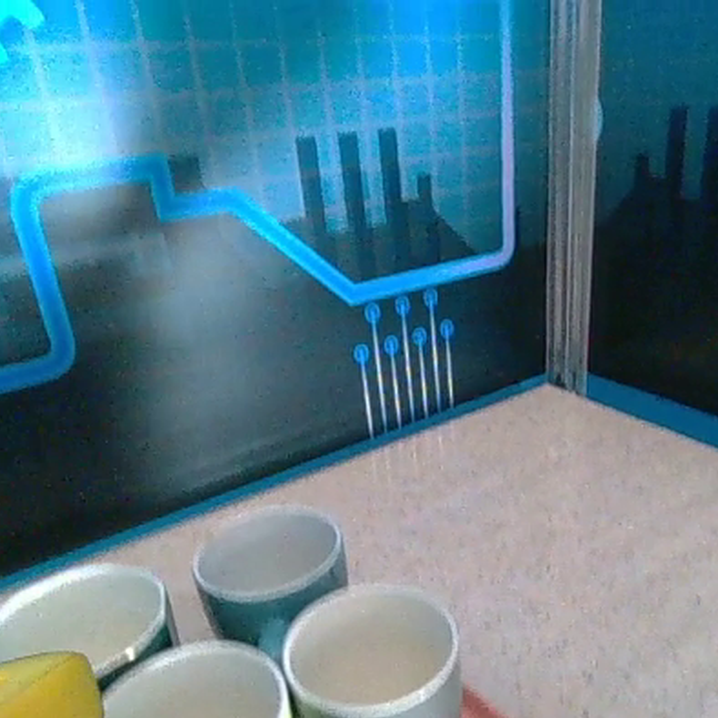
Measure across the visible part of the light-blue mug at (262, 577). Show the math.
True span ≈ 8.7 cm
Endpoints: (215, 632), (320, 512)
Span in the image = √((320 - 215)² + (632 - 512)²) = 159 px
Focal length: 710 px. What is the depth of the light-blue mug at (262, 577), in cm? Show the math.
Depth = focal length · true span / span in the image = 710 · 8.7 / 159 = 38.8 cm
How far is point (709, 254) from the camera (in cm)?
70.8
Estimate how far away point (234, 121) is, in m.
0.580
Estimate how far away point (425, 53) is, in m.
0.663
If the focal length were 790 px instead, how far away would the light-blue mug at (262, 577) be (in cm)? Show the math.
Depth = focal length · true span / span in the image = 790 · 8.7 / 159 = 43.2 cm
